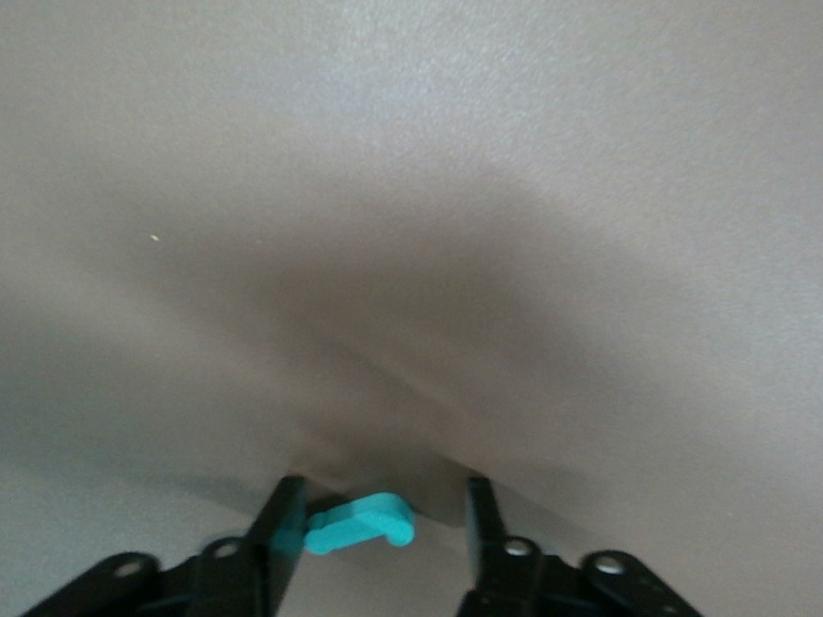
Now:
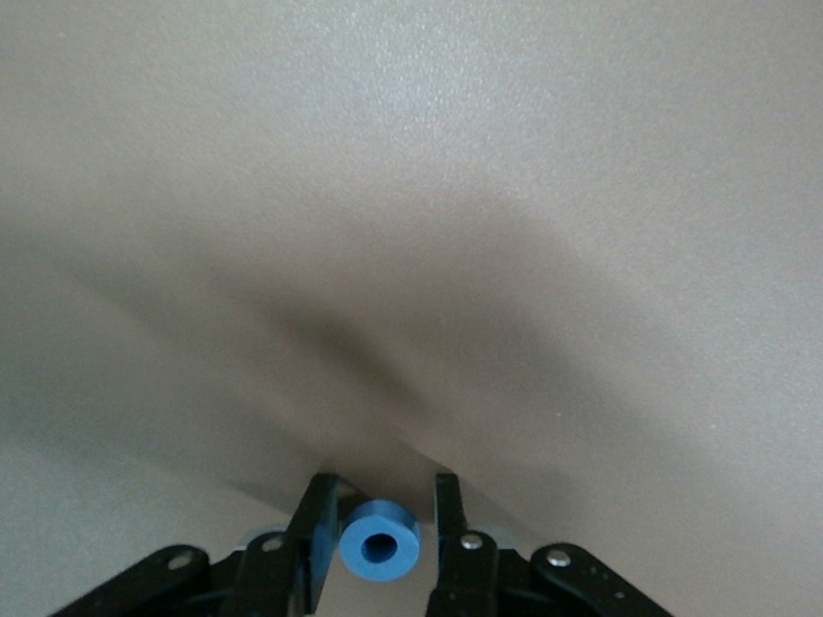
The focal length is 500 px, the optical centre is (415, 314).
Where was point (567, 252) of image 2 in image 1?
[741, 371]
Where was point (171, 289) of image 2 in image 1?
[367, 443]
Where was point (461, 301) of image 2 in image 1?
[639, 424]
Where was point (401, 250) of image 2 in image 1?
[582, 386]
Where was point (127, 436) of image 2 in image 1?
[329, 570]
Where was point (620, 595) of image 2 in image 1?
on the gripper
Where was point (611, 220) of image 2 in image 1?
[783, 338]
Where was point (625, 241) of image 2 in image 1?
[797, 355]
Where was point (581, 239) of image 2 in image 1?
[754, 358]
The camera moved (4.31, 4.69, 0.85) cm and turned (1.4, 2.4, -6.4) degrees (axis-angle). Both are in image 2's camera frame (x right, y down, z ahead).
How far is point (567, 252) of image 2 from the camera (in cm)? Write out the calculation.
Match in image 1: (741, 371)
Lens distortion: small
Corrected for the turn = (741, 371) rotated by (-1.4, -2.4, 6.4) degrees = (704, 416)
Parallax in y = 416 - 252 = 164 px
Pixels from centre = 416 - 314 = 102 px
Depth = (focal length * move down - pixels from centre * move ahead) / parallax = (500 * 4.69 - 102 * 0.85) / 164 = (2345 - 86.7) / 164 = 2258.3 / 164 = 13.8 cm
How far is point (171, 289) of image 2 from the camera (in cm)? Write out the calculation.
Match in image 1: (367, 443)
Lens distortion: small
Corrected for the turn = (367, 443) rotated by (-1.4, -2.4, 6.4) degrees = (330, 449)
Parallax in y = 449 - 289 = 160 px
Pixels from centre = 449 - 314 = 135 px
Depth = (focal length * move down - pixels from centre * move ahead) / parallax = (500 * 4.69 - 135 * 0.85) / 160 = (2345 - 114.75) / 160 = 2230.25 / 160 = 13.9 cm
